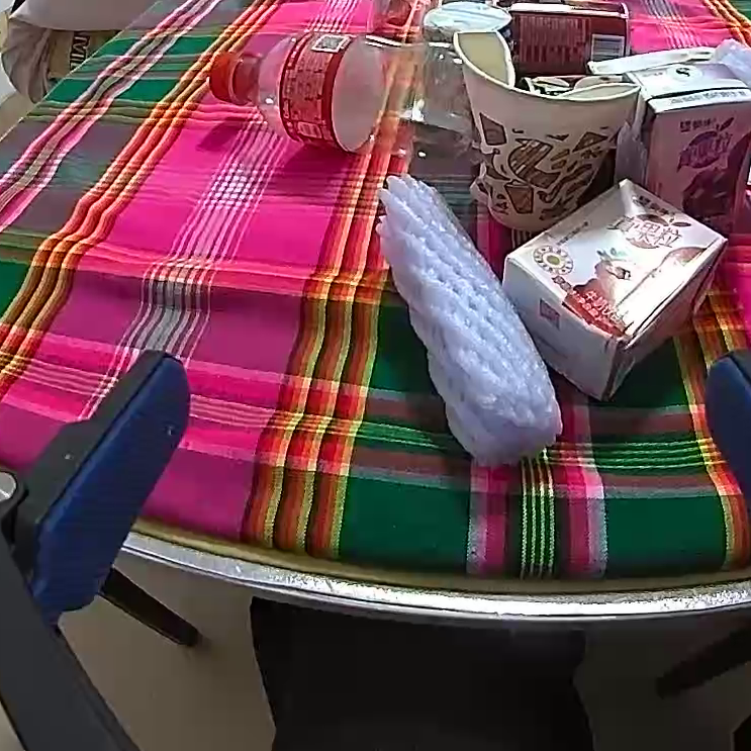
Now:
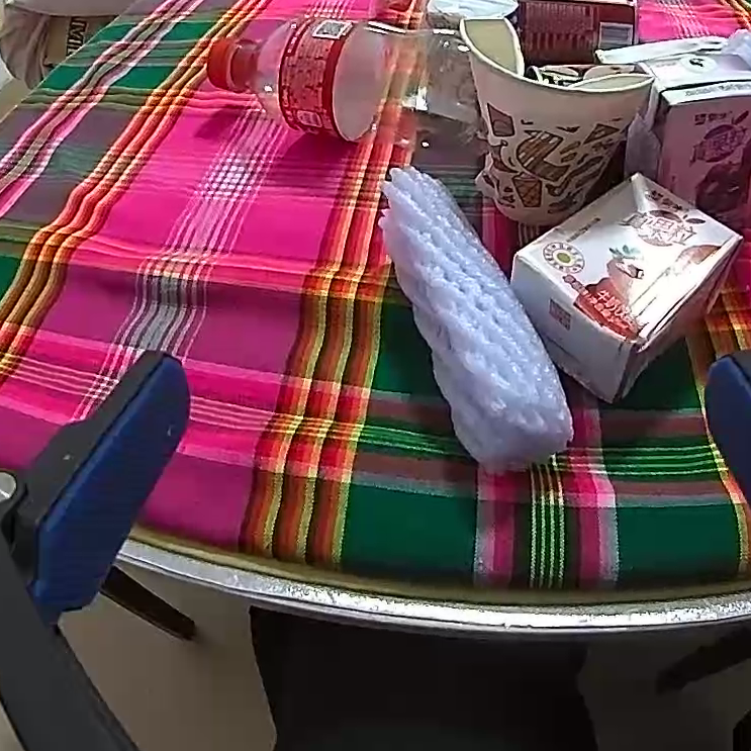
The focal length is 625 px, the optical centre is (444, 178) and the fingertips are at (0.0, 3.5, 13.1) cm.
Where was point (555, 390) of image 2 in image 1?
[544, 385]
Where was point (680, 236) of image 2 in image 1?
[667, 238]
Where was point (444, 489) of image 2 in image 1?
[439, 482]
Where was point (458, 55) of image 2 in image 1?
[452, 67]
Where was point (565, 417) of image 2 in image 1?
[554, 411]
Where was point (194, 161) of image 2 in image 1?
[197, 171]
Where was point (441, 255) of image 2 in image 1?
[435, 258]
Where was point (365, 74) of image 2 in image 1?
[363, 87]
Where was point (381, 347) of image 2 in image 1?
[378, 348]
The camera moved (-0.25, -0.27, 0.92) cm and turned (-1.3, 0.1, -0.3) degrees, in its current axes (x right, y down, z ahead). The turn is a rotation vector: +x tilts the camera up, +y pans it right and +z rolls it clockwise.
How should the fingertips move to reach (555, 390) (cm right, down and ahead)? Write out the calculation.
Match in image 1: (544, 385)
Lens distortion: small
With the camera's turn undone = (544, 385) rotated by (1.3, -0.1, 0.3) degrees = (541, 370)
Parallax in y = 370 - 390 = -20 px
Pixels from centre = 370 - 178 = 192 px
Depth = (focal length * move down - pixels from centre * move ahead) / parallax = (625 * (-0.27) - 192 * 0.92) / (-20) = (-168.75 - 176.64) / (-20) = -345.39 / (-20) = 17.3 cm
Right of the camera: about 3.2 cm
Down from the camera: about 6.2 cm
Offset = (right, down, depth) - fingertips = (3.2, 6.2, 17.3) - (0.0, 3.5, 13.1) = (3.2, 2.7, 4.2) cm
Between the fingers? no
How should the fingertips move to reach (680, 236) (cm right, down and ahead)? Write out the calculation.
Match in image 1: (667, 238)
Lens distortion: too large to triangulate
Estimated depth: about 20.5 cm
Right of the camera: about 8.2 cm
Down from the camera: about 2.0 cm
Offset = (right, down, depth) - fingertips = (8.2, 2.0, 20.5) - (0.0, 3.5, 13.1) = (8.2, -1.5, 7.4) cm
Between the fingers? no
